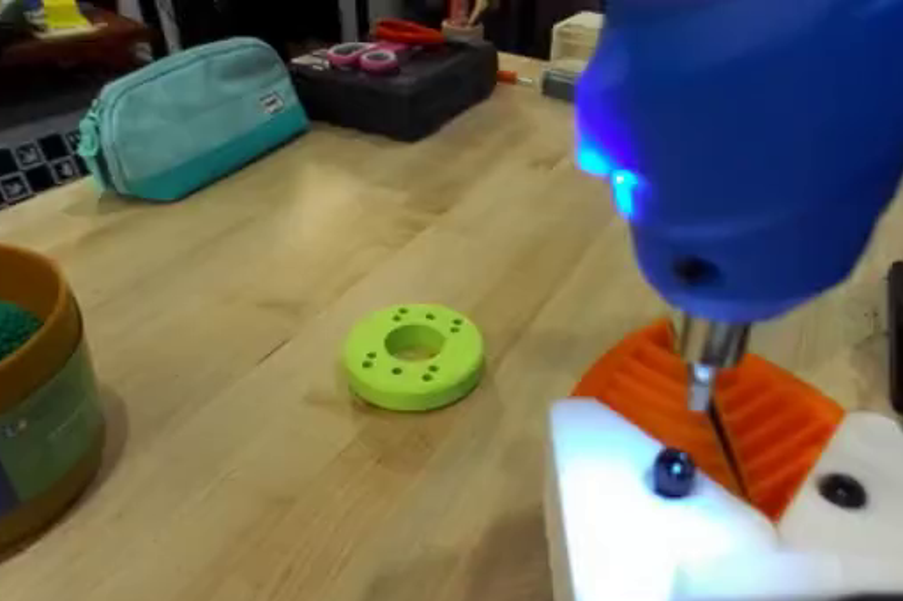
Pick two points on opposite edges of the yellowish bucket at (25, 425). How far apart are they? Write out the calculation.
True size: about 13.5 cm
Opposite edges: (39, 255), (39, 532)
Size in the image = 532 - 255 = 277 px
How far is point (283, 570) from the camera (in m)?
0.30
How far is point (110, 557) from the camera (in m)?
0.30
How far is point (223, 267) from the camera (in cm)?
50.0
